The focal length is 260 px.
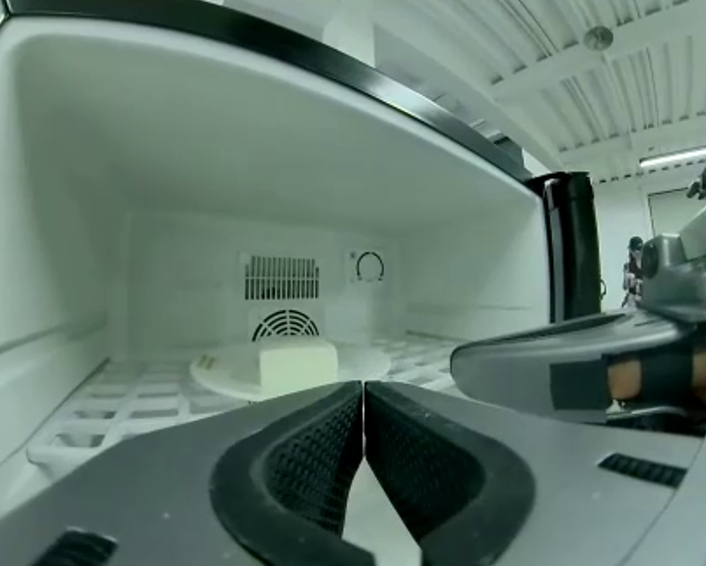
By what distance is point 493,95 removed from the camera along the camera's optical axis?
9.842 feet

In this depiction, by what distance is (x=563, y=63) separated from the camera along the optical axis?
2.12m

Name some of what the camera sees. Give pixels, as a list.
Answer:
- white plate (239, 375)

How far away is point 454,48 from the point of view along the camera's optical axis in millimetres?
2386

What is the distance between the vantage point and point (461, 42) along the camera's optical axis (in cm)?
231.0

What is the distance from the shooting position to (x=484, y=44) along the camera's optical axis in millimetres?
2279

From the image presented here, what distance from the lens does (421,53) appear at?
7.350 ft

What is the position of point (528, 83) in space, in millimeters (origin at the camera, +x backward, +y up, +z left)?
(-2617, 2734, -2431)

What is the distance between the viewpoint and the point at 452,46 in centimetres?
236.4

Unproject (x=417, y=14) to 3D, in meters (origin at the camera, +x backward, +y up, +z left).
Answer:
(-1.973, 2.886, -0.679)

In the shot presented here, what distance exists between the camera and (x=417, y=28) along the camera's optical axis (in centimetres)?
206.5
